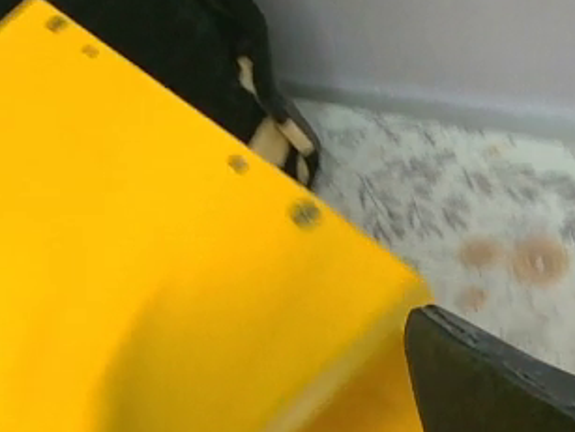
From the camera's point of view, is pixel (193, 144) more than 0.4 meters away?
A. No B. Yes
A. No

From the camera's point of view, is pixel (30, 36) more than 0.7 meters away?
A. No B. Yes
A. No

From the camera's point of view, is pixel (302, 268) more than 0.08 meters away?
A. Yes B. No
A. Yes

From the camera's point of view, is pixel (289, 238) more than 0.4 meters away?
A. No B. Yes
A. No

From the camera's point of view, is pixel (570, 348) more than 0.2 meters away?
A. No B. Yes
B. Yes

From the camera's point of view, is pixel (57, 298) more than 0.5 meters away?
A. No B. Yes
A. No

